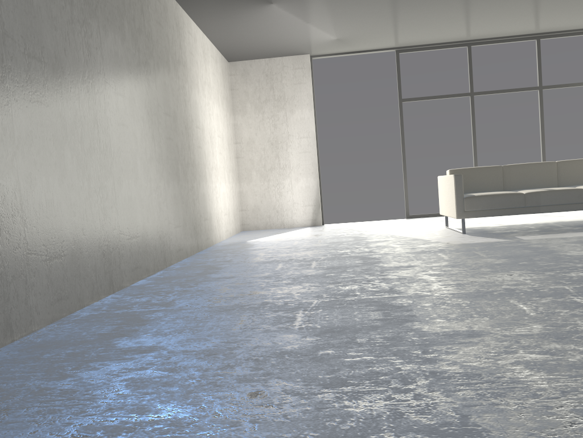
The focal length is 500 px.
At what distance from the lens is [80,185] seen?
2853 mm

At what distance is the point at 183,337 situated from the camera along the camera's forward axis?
205 centimetres

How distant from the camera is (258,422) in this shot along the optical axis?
1.24 metres

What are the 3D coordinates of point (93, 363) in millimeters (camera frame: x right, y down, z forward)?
(-711, 515, 1810)

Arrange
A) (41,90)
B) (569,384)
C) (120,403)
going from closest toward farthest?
(569,384) < (120,403) < (41,90)

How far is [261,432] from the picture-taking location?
1.19 metres

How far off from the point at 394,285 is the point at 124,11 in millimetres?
2737

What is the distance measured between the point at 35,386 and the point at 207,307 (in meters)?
1.05

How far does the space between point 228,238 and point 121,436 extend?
5364mm

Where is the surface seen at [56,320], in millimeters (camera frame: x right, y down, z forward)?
(-1173, 506, 2516)

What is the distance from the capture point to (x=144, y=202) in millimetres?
3784

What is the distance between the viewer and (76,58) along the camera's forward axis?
115 inches

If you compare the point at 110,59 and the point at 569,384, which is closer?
the point at 569,384

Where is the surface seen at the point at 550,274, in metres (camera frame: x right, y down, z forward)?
(1.41, 0.30, 2.75)

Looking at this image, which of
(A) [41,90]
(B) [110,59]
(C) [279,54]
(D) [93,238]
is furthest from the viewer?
(C) [279,54]

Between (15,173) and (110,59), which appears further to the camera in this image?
(110,59)

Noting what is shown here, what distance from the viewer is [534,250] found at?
11.9 feet

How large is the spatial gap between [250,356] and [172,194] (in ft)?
9.66

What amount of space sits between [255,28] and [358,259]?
3496mm

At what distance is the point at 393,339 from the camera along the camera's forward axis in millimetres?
1821

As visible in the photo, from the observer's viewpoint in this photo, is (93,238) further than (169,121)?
No

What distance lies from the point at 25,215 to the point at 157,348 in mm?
970

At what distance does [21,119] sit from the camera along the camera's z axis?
92.5 inches
